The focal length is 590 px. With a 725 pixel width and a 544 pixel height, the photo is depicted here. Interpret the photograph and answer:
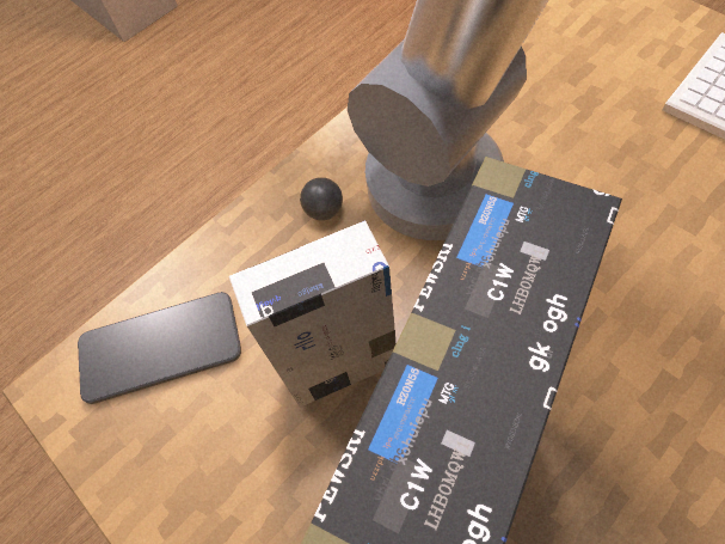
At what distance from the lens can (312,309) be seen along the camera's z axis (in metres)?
0.365

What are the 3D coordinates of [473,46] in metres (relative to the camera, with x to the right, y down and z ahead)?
(0.072, -0.146, 0.378)

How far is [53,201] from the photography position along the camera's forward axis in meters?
1.435

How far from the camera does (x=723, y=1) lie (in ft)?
5.131

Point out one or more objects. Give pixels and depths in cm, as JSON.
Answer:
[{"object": "box", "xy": [321, 312], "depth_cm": 37.5}, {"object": "phone", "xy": [158, 347], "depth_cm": 53.8}, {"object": "ball", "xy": [321, 199], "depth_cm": 56.4}]

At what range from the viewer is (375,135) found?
49.5 cm

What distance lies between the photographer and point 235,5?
1.727m

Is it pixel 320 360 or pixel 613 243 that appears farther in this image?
pixel 613 243

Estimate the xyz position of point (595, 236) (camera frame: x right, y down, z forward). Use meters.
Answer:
(0.093, -0.014, 0.234)

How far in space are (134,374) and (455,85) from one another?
1.214 feet

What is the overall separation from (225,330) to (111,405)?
0.119 m

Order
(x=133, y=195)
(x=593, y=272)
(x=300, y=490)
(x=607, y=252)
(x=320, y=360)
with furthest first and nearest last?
1. (x=133, y=195)
2. (x=607, y=252)
3. (x=300, y=490)
4. (x=320, y=360)
5. (x=593, y=272)

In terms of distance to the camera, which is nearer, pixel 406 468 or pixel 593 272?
pixel 406 468

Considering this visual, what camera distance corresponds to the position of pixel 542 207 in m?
0.243

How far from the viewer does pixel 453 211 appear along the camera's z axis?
0.549 meters

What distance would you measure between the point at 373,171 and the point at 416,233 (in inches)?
2.98

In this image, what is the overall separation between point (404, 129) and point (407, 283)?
0.156 meters

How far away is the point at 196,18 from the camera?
171.4 centimetres
